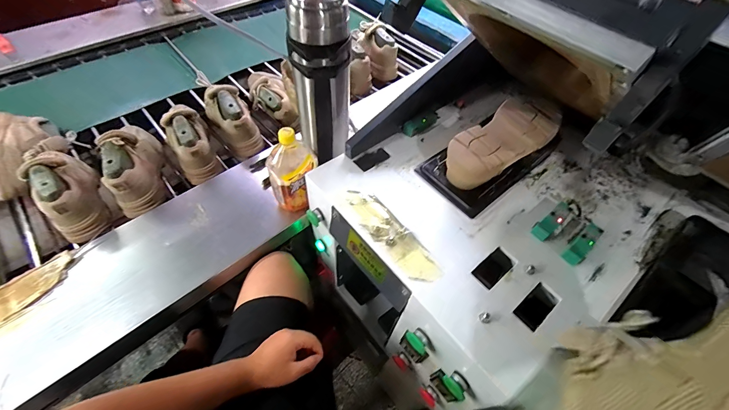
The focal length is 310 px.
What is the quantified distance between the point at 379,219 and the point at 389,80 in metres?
0.81

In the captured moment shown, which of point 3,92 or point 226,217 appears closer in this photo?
point 226,217

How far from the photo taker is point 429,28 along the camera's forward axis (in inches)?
57.60

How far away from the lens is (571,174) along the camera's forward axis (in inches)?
25.65

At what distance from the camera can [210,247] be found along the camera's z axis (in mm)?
674

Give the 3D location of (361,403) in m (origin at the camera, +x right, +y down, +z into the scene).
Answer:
(-0.012, 0.741, 1.170)

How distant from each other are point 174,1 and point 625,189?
1756 millimetres

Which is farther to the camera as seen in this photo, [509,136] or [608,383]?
[509,136]

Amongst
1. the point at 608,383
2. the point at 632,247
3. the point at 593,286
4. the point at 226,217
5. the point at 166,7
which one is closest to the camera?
the point at 608,383

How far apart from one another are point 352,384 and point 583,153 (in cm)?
109.5

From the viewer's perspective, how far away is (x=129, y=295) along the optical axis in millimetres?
613

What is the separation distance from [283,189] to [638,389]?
0.60 metres

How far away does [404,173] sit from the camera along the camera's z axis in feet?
2.05

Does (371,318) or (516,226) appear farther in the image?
(371,318)

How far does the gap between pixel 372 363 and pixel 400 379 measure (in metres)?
0.21

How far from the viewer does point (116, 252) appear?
0.66 m

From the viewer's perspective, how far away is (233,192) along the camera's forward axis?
2.544 ft

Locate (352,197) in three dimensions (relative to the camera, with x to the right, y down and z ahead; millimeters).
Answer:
(-22, -14, 579)

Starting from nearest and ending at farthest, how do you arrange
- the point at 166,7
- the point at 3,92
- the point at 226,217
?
1. the point at 226,217
2. the point at 3,92
3. the point at 166,7

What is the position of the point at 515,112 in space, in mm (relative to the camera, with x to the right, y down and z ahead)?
(299, -182, 619)

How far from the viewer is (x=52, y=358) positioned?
1.797ft

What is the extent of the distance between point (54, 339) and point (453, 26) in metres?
1.74

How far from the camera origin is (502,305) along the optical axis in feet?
1.57
